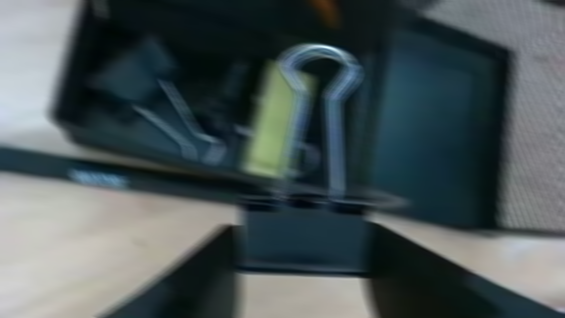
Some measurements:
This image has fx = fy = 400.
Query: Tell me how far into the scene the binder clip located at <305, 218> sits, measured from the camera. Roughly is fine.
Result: Maybe 10cm.
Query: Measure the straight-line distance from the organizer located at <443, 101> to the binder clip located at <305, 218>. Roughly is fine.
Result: 14cm
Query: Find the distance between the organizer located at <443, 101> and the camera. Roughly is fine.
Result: Estimated at 21cm.
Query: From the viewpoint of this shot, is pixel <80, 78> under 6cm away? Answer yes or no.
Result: No.
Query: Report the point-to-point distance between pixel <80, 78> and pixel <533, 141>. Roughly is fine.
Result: It's about 20cm.
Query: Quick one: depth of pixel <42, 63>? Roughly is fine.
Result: About 15cm from the camera.
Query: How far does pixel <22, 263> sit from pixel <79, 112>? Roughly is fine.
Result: I'd say 6cm.
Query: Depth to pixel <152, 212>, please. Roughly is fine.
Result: I'd say 16cm.
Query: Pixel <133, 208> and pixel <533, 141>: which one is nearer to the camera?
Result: It's pixel <133, 208>.
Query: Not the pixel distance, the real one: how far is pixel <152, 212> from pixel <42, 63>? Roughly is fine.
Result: 7cm
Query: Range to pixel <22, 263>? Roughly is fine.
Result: Roughly 14cm.
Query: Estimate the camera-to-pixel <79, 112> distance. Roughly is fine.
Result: That's 15cm.
